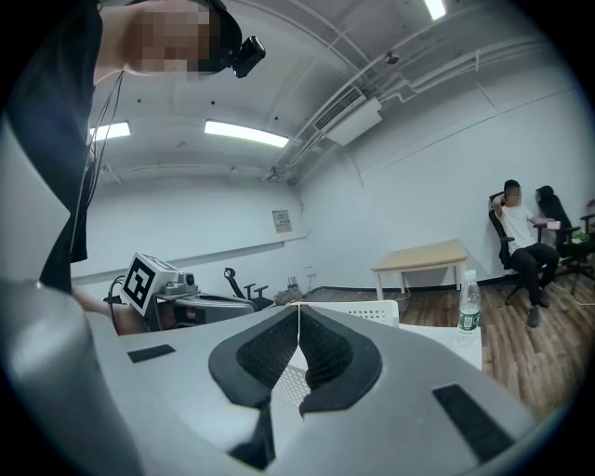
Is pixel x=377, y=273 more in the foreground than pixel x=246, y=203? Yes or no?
yes
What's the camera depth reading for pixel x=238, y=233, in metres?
2.78
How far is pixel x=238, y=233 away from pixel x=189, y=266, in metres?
1.14
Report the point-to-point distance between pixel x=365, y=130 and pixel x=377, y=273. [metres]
2.37
